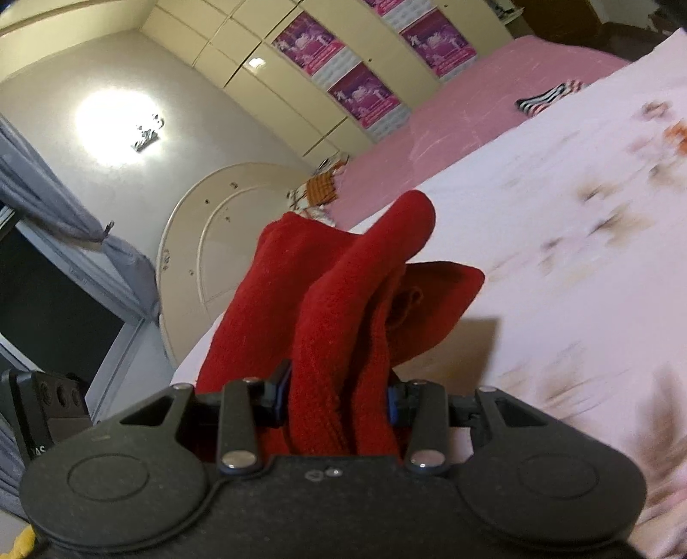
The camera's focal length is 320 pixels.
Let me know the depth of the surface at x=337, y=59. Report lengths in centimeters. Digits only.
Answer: 193.7
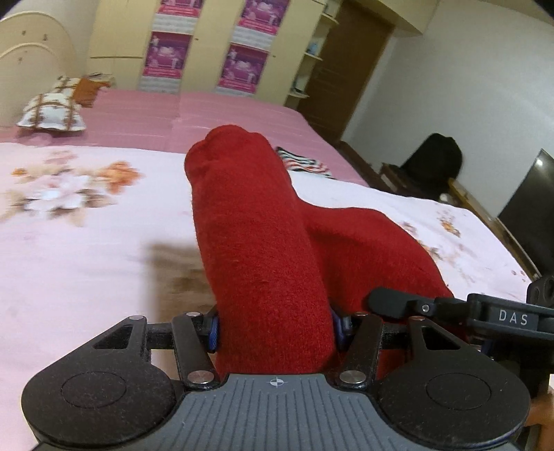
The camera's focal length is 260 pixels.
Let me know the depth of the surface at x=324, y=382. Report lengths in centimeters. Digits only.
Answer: 6.1
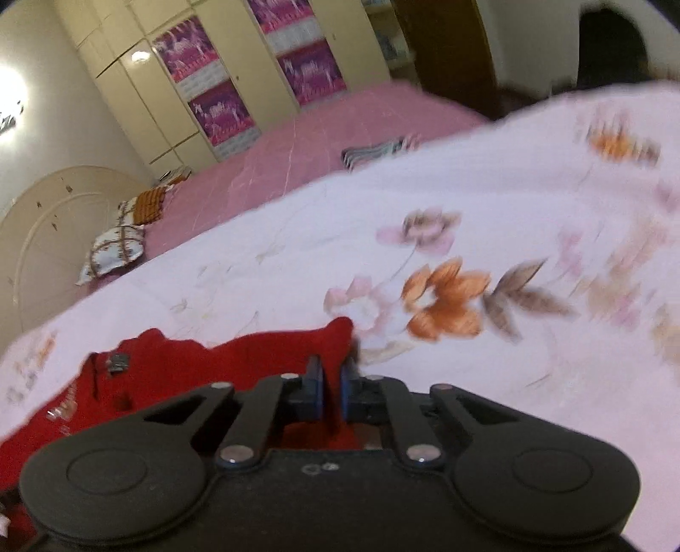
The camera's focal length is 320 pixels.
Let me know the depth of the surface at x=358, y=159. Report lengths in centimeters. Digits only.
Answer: 85.3
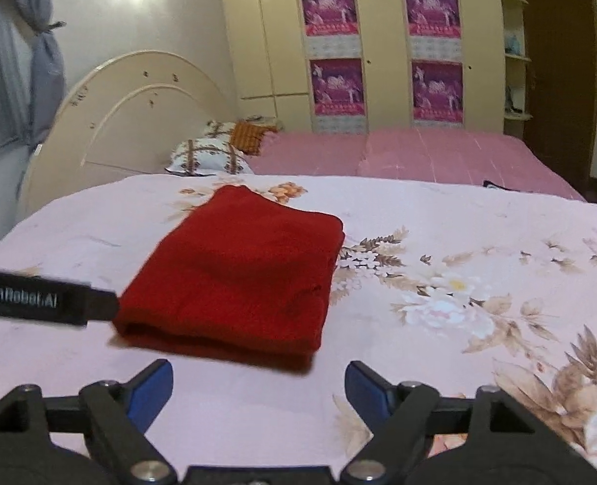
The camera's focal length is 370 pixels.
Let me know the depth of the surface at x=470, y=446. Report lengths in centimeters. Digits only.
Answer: 5.9
